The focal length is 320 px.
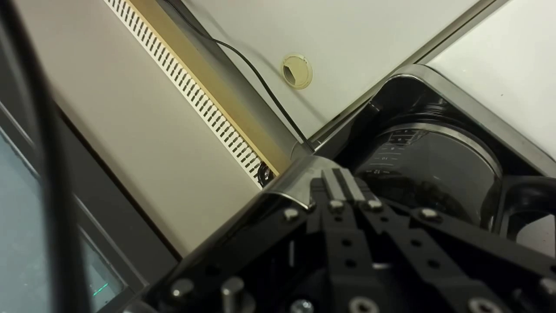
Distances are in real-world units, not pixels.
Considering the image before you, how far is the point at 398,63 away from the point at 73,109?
0.543 m

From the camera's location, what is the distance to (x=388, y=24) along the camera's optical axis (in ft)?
1.705

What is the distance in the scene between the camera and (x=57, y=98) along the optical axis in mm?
521

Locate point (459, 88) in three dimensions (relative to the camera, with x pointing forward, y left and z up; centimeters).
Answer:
(34.5, -19.6, 7.6)

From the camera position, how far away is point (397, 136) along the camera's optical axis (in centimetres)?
31.7

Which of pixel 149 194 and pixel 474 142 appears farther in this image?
pixel 149 194

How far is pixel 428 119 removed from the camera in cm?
32.3

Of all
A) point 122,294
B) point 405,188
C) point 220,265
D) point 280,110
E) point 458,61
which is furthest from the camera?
point 280,110

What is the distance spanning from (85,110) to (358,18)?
48.5cm

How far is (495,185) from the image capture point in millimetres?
277

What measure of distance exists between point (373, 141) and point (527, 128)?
15.2cm

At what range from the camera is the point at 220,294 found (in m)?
0.085

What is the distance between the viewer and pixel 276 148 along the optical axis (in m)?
0.629

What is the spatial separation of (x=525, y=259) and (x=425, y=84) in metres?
0.260

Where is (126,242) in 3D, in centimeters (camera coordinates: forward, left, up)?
(46.3, 22.1, -12.3)

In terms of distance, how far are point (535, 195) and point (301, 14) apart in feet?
1.565

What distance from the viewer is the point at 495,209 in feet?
0.868

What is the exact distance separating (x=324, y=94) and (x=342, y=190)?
0.516m

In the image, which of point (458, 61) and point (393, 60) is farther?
point (393, 60)

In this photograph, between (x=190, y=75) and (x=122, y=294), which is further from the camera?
(x=190, y=75)

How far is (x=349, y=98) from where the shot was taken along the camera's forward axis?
0.611 metres

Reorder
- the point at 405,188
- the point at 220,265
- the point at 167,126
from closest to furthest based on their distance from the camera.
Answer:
1. the point at 220,265
2. the point at 405,188
3. the point at 167,126

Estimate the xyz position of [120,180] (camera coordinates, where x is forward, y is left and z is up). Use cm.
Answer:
(50.2, 24.8, -3.5)
